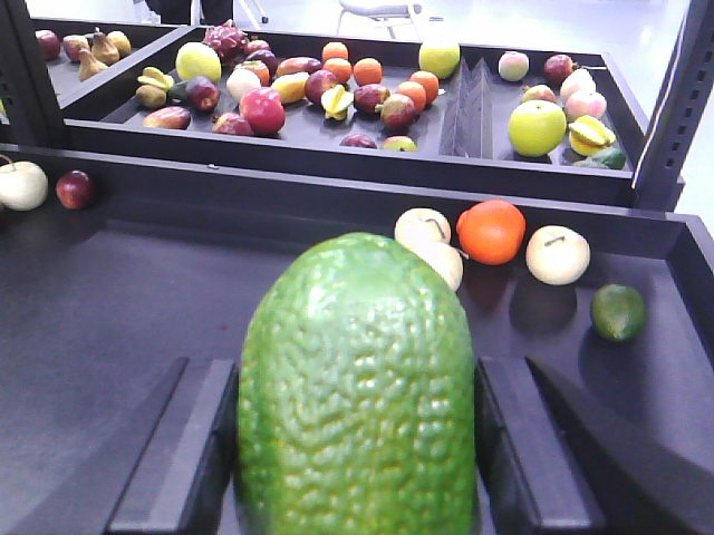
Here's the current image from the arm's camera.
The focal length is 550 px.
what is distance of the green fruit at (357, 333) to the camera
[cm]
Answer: Around 10.7 cm
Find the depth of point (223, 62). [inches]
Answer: Around 59.5 in
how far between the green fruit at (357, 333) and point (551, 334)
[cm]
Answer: Around 66.5 cm
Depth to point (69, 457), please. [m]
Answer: Around 0.563 m
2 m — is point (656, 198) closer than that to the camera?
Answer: Yes
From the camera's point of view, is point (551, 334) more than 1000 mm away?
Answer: No
